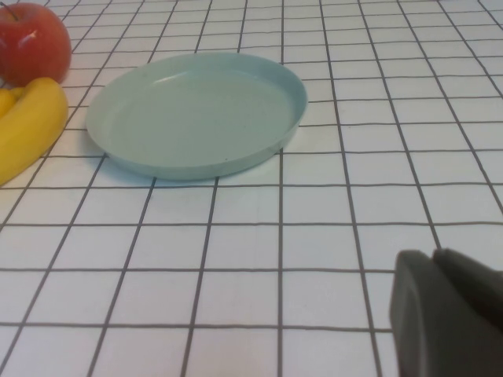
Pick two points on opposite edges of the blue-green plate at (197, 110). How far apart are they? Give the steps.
Physical size ~ 18.2 cm
Edges: (87, 127), (306, 105)
Apparent size = sqrt((306 - 87)**2 + (127 - 105)**2) = 220 px
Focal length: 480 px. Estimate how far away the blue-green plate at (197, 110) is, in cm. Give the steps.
Depth = focal length * physical size / apparent size = 480 * 18.2 / 220 = 39.7 cm
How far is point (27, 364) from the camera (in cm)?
24.9
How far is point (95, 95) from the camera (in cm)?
46.3
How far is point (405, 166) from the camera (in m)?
0.36
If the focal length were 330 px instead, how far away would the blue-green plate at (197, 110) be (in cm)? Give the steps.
Depth = focal length * physical size / apparent size = 330 * 18.2 / 220 = 27.3 cm
